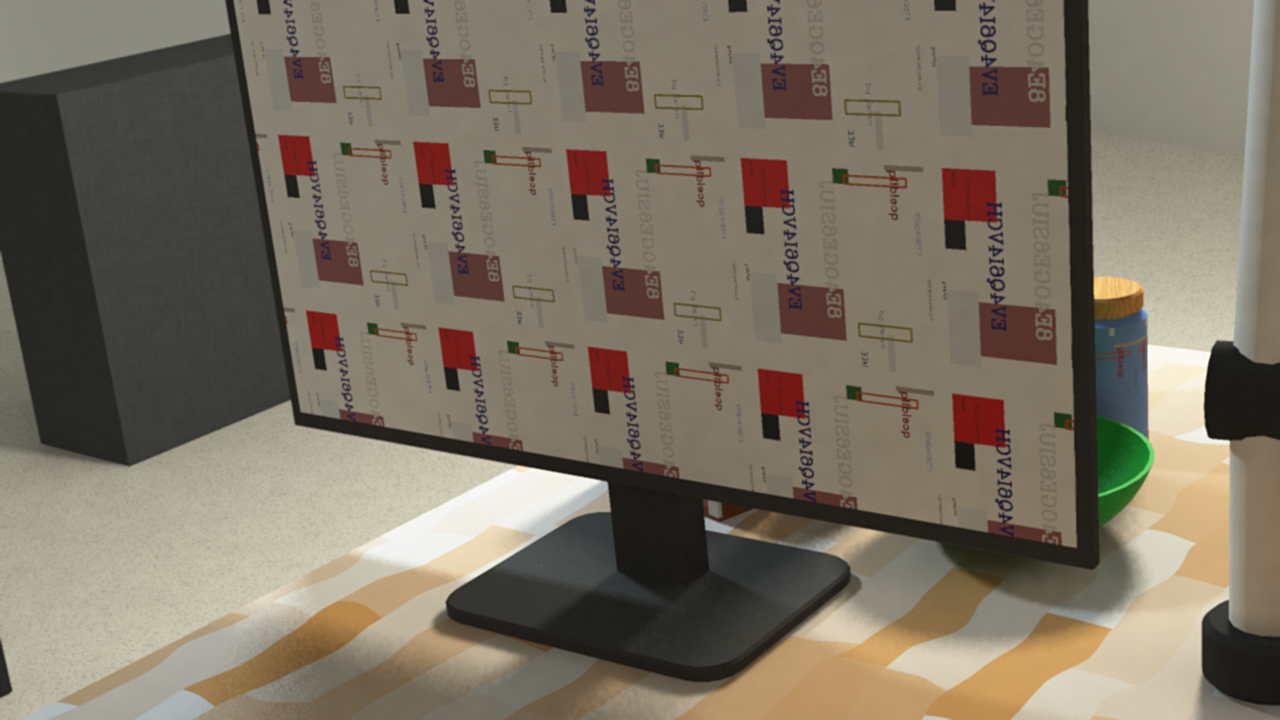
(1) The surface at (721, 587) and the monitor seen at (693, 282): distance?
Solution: 205 mm
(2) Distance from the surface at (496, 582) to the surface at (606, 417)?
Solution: 139 mm
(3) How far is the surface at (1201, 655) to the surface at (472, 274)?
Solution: 493 mm
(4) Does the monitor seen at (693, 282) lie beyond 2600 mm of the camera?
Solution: nope
